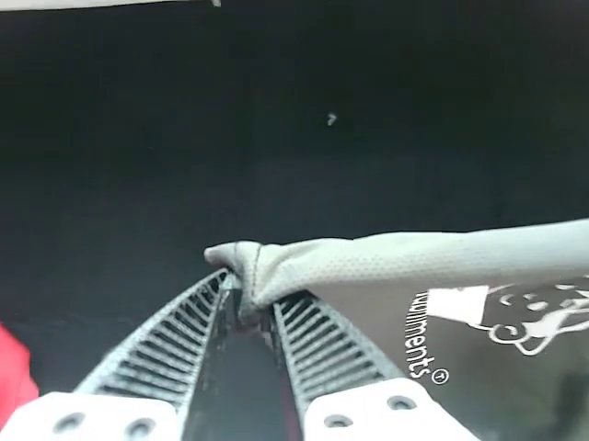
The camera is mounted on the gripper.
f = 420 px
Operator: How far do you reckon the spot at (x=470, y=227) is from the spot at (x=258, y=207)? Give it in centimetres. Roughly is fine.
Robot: 17 cm.
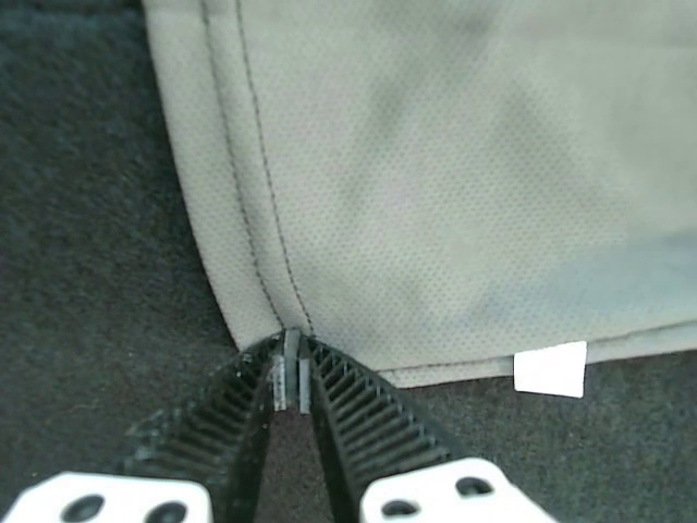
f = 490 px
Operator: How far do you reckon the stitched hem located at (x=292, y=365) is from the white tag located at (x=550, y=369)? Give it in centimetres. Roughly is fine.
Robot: 9 cm.
